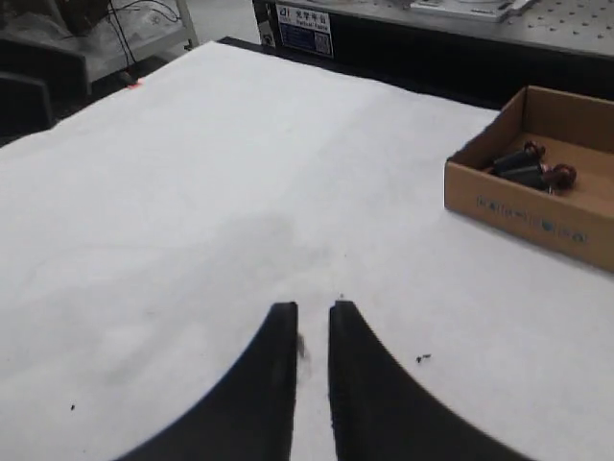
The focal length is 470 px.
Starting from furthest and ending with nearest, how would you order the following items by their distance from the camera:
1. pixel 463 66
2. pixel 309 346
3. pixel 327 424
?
pixel 463 66 → pixel 309 346 → pixel 327 424

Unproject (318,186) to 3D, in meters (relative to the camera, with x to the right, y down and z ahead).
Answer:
(0.007, -0.022, 0.480)

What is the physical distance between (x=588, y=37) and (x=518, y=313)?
1.127ft

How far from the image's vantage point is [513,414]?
28.2 cm

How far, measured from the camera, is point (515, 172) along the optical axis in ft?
1.30

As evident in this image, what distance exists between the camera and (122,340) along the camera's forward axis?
373mm

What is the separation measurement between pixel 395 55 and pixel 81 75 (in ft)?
1.71

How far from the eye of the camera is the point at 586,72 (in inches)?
19.64

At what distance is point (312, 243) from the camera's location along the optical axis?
41.9 cm

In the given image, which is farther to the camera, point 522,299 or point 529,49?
point 529,49

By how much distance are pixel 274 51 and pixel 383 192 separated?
0.44m

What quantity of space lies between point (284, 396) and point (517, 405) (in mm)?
254

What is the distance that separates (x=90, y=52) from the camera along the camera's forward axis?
2326 mm

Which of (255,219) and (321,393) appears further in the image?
(255,219)

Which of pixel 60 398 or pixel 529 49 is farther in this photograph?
pixel 529 49

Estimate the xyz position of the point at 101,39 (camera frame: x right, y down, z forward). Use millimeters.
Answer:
(-1068, -853, 2391)

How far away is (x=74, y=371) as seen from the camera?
1.174 feet

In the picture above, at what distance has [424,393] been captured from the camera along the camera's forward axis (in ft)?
0.26

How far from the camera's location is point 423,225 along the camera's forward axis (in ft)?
1.36

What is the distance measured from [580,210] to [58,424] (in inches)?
15.39

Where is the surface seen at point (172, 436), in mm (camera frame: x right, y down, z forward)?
(-20, 32, 66)

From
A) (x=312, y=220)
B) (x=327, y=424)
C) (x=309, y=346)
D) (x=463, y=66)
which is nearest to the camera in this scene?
(x=327, y=424)

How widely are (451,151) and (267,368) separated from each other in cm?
44.1
